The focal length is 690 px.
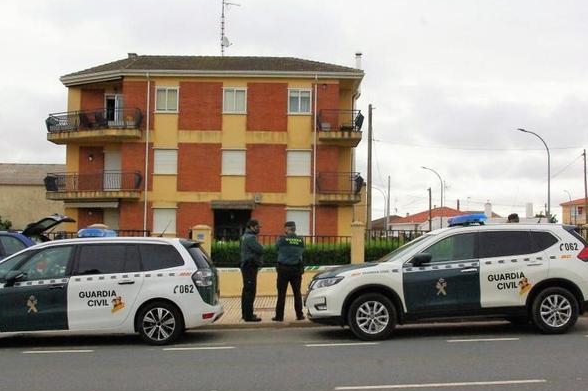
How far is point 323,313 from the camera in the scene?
10.4 m

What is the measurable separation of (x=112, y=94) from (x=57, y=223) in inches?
896

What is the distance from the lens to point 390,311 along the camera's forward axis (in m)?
10.2

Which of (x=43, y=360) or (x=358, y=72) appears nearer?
(x=43, y=360)

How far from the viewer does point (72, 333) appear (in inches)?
416

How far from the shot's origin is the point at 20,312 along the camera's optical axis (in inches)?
401

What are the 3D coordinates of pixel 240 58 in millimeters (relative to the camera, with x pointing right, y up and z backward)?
(-2888, 7394, -37264)

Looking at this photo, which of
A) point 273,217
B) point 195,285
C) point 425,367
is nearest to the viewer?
point 425,367

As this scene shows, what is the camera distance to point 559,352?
8.85 meters

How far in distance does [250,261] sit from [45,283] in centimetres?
360

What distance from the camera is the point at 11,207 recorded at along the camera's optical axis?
59.3 meters

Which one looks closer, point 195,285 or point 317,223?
point 195,285

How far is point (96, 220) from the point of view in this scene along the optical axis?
3601 cm

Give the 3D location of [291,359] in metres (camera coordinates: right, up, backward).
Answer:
(-0.03, -2.10, -8.77)

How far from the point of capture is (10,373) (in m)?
8.16

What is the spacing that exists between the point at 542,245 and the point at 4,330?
27.1 ft

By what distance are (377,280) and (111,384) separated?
14.3 ft

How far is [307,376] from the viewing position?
7.63 metres

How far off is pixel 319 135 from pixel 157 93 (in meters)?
8.41

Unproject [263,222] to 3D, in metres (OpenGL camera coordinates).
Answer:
(-1.49, -1.32, -33.61)

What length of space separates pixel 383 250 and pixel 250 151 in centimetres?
1672

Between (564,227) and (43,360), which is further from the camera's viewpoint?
(564,227)

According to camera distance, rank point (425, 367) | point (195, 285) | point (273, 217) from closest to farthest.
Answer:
point (425, 367) < point (195, 285) < point (273, 217)
